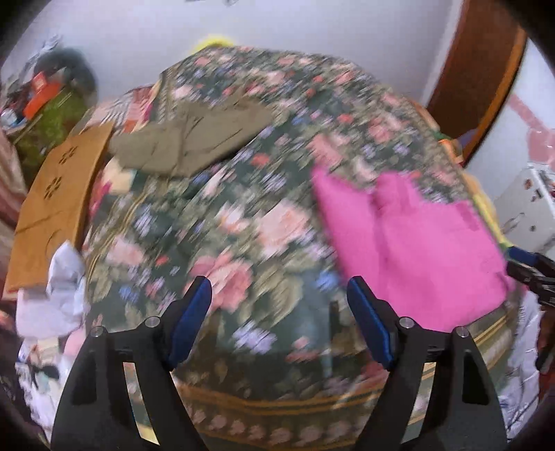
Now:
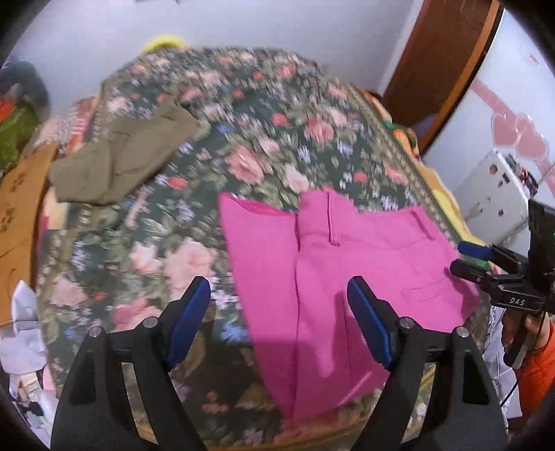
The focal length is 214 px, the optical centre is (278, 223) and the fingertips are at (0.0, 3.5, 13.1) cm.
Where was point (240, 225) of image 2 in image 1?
[329, 193]
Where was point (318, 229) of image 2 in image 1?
[393, 201]
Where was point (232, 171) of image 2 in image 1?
[311, 155]
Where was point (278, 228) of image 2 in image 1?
[359, 199]
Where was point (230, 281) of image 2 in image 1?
[324, 236]
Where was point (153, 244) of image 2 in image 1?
[243, 205]
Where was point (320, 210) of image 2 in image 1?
[393, 189]
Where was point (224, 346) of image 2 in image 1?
[317, 292]
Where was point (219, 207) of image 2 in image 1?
[310, 178]
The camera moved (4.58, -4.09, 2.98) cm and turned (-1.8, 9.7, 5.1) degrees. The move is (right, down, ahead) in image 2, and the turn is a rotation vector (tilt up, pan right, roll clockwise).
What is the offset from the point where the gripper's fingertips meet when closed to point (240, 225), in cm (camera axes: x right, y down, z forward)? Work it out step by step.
Match in image 1: (329, 193)
Lens distortion: small
With the camera's turn undone = (329, 193) rotated by (1.8, -9.7, -5.1) degrees = (289, 184)
Disparity in x = 289 - 240 = 49 px
Pixels from centre = 289 - 278 = 11 px
Depth = (focal length * move right - pixels from centre * move ahead) / disparity = (214 * 4.58 - 11 * 2.98) / 49 = (980.12 - 32.78) / 49 = 947.34 / 49 = 19.3 cm
Right of the camera = (x - centre x) * depth / focal length = (240 - 278) * 19.3 / 214 = -3.4 cm
Down from the camera = (y - centre y) * depth / focal length = (225 - 223) * 19.3 / 214 = 0.2 cm
Offset = (right, down, depth) - fingertips = (-3.4, 0.2, 19.3) - (0.0, 3.5, 13.1) = (-3.4, -3.3, 6.2) cm
Is that point where the fingertips would close? no
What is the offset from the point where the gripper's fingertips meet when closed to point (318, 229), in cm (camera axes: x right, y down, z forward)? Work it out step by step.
Match in image 1: (393, 201)
Lens distortion: too large to triangulate
Depth by eye ≈ 17.0 cm
Right of the camera = (x - centre x) * depth / focal length = (318 - 278) * 17.0 / 214 = 3.2 cm
Down from the camera = (y - centre y) * depth / focal length = (229 - 223) * 17.0 / 214 = 0.5 cm
Offset = (right, down, depth) - fingertips = (3.2, 0.5, 17.0) - (0.0, 3.5, 13.1) = (3.2, -3.0, 3.9) cm
Is that point where the fingertips would close? no
